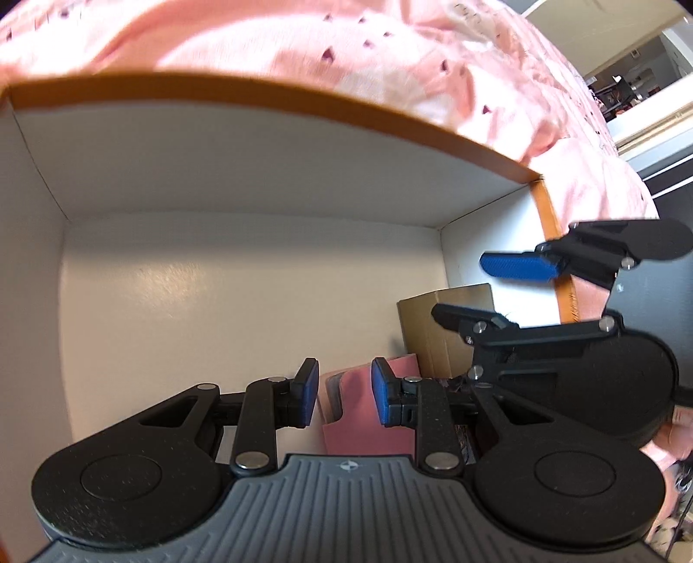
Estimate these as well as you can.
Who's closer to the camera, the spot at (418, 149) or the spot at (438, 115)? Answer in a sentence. Of the spot at (418, 149) and the spot at (438, 115), the camera is closer to the spot at (418, 149).
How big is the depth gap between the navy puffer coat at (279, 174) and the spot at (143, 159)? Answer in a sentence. This photo doesn't show any navy puffer coat.
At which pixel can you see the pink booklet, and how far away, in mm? (368, 433), 186 millimetres
